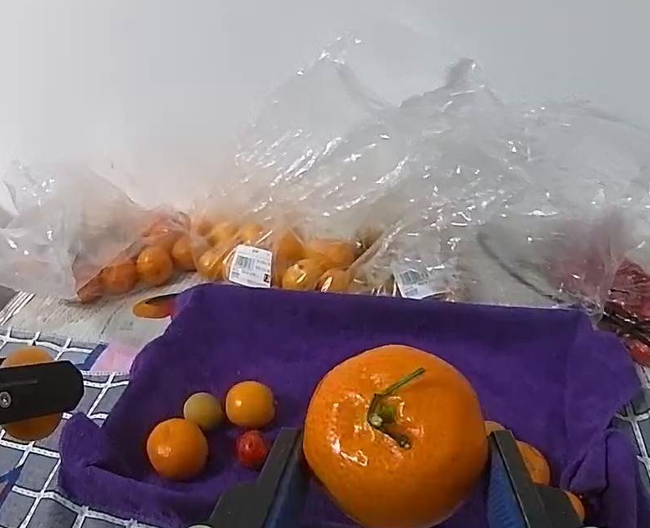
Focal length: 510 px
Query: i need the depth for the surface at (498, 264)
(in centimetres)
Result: 39.6
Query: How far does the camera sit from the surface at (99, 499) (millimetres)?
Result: 277
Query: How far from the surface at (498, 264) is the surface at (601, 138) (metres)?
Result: 0.146
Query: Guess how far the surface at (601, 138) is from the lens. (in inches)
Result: 11.0
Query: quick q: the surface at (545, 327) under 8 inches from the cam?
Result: No.
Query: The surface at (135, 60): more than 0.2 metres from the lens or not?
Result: Yes.
